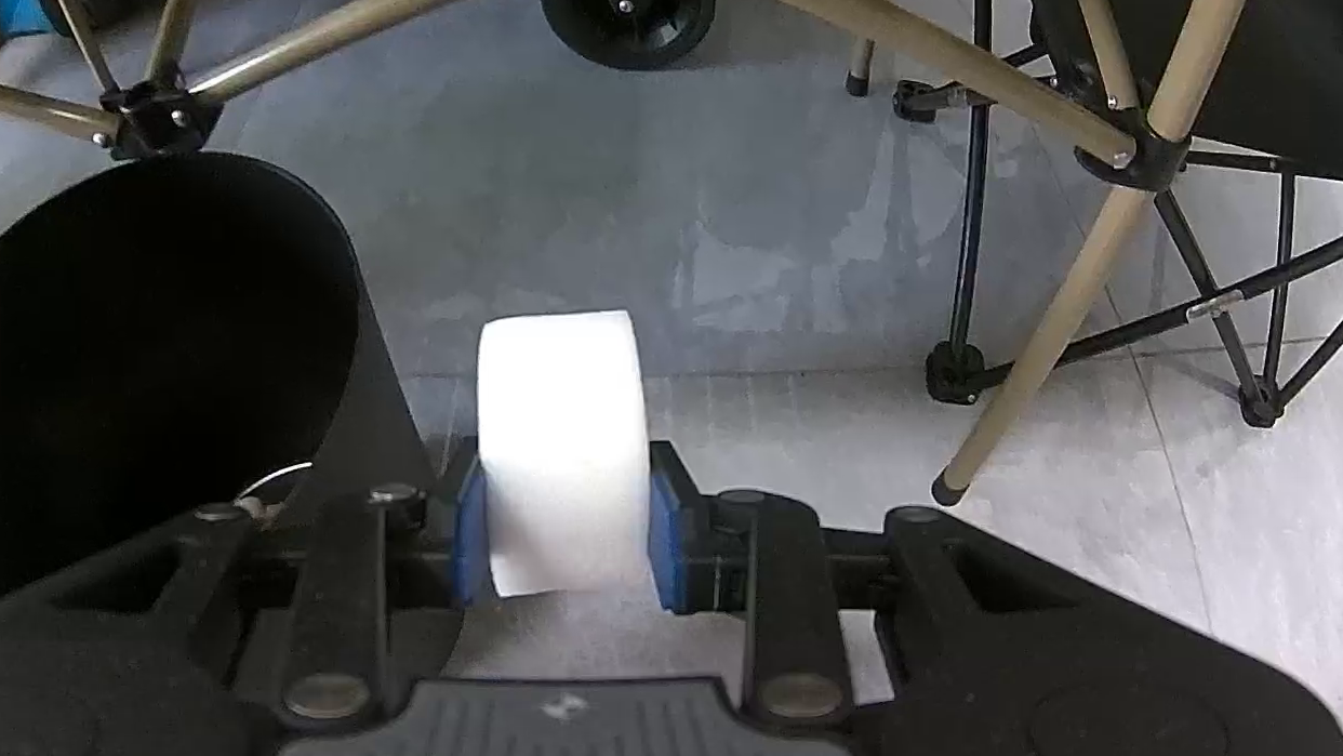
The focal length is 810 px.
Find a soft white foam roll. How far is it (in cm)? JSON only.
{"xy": [562, 428], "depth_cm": 12.7}
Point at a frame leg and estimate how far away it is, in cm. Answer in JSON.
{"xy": [1217, 24], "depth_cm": 20.4}
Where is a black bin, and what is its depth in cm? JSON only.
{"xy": [177, 327], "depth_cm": 39.1}
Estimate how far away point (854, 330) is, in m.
0.58
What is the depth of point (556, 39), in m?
0.82
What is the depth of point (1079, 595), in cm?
6.4
